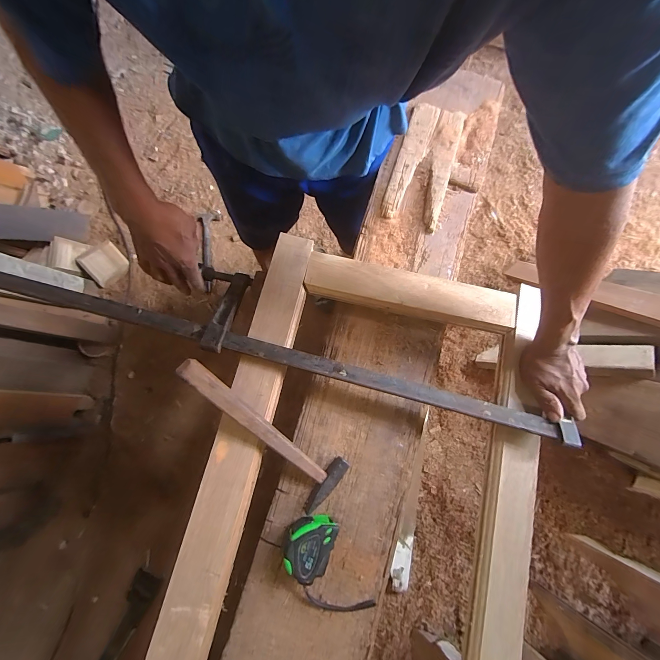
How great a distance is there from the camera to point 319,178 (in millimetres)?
578

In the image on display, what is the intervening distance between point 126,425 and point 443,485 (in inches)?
42.85

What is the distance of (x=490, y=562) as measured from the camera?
440 millimetres

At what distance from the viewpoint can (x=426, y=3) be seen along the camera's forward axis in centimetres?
21.9

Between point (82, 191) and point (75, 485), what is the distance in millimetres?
1148

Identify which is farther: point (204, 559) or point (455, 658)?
point (455, 658)

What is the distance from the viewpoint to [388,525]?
1.548 feet

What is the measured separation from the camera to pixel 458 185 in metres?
0.595

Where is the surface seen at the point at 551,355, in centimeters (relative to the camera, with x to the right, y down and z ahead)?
(32.9, 3.8, 45.7)

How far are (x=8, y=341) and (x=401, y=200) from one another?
118.5cm

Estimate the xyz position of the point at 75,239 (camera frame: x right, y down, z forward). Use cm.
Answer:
(-99.3, -35.4, 120.4)

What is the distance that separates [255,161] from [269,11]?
1.069ft

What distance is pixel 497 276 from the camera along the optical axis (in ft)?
3.973

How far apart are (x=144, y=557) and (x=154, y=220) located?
1.132 m

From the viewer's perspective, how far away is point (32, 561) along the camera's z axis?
988mm

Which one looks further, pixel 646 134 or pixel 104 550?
pixel 104 550

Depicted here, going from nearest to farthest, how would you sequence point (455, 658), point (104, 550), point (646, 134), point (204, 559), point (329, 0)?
point (329, 0) → point (646, 134) → point (204, 559) → point (455, 658) → point (104, 550)

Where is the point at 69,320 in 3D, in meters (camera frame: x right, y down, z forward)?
(-0.899, -0.032, 1.063)

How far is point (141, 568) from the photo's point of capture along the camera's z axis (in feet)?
3.271

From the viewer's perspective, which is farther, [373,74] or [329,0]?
[373,74]

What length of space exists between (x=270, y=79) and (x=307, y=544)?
546 millimetres

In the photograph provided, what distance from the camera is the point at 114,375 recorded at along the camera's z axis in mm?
1117

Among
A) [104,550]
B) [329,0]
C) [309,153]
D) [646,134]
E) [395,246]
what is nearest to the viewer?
[329,0]
